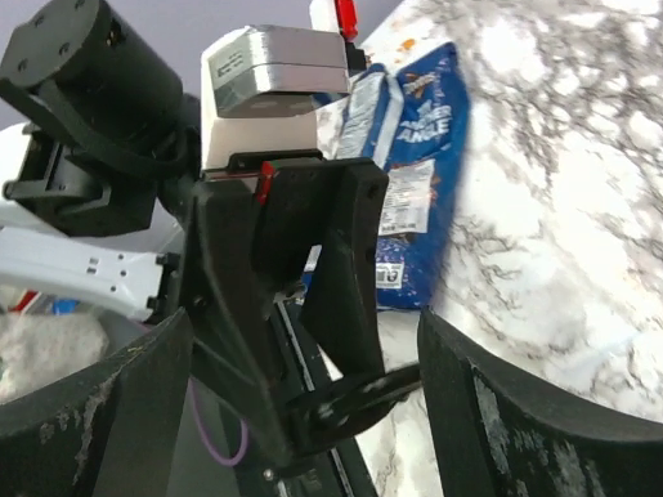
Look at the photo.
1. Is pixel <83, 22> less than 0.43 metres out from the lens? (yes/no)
yes
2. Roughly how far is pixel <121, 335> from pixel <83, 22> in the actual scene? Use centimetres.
69.2 centimetres
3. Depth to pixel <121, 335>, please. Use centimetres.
82.1 centimetres
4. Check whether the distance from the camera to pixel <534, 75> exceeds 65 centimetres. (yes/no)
no
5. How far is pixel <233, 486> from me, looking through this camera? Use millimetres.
556 millimetres
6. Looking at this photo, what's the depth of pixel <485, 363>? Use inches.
4.0 inches
